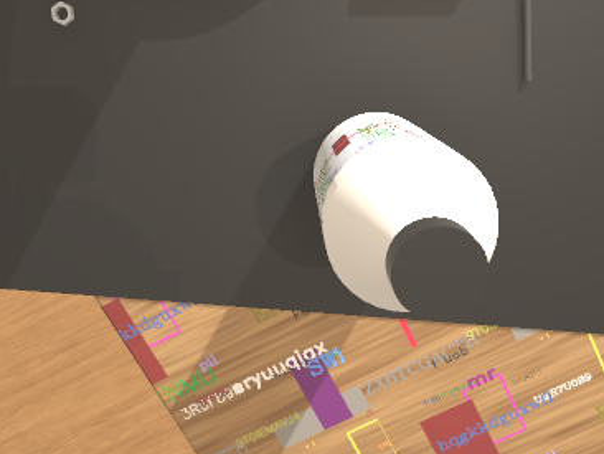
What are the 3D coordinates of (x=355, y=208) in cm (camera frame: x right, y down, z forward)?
(1.9, -0.6, 25.4)

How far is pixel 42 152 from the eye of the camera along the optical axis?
0.382 meters

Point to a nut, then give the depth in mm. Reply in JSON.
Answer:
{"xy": [55, 14], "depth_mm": 361}

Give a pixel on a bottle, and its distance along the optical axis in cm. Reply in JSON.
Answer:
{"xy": [405, 210], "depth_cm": 23.8}

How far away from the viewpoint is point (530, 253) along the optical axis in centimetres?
40.1

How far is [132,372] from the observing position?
4.710ft

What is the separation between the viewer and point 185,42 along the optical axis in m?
0.370

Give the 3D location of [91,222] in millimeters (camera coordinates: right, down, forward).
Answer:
(-116, -2, 392)

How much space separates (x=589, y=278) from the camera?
405 millimetres

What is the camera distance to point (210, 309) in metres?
0.407

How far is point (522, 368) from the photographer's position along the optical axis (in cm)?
41.9

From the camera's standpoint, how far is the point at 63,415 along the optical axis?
145.7 cm
